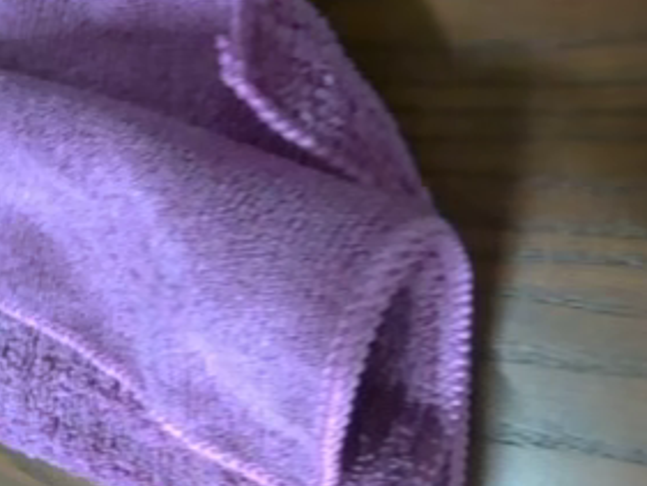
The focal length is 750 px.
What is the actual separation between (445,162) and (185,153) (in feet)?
0.153

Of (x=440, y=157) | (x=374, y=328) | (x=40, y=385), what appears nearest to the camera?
(x=374, y=328)

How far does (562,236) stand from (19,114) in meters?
0.107

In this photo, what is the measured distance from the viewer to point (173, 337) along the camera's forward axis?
13.9cm

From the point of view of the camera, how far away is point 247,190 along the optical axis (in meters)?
0.126

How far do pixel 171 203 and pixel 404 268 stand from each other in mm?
41

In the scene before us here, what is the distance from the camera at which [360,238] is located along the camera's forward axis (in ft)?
0.381

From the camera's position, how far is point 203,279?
125mm

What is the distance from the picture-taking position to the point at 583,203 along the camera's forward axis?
5.11 inches

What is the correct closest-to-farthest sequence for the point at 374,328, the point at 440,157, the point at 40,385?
the point at 374,328, the point at 440,157, the point at 40,385

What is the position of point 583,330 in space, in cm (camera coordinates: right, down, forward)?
(4.5, 1.6, 13.4)

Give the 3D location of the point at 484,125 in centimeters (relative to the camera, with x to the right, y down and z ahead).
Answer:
(2.8, -2.0, 13.4)

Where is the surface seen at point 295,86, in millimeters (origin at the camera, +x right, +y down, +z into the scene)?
(-5, -26, 128)

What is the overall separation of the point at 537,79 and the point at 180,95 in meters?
0.068

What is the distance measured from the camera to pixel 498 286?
139 millimetres

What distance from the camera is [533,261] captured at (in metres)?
0.135

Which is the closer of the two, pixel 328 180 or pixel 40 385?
pixel 328 180

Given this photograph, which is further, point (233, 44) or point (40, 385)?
point (40, 385)

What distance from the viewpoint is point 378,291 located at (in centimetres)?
11.4

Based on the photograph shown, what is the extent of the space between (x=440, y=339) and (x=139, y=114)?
0.230ft

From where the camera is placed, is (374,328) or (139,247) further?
(139,247)

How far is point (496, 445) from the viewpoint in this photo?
0.145m

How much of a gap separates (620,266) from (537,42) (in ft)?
0.130
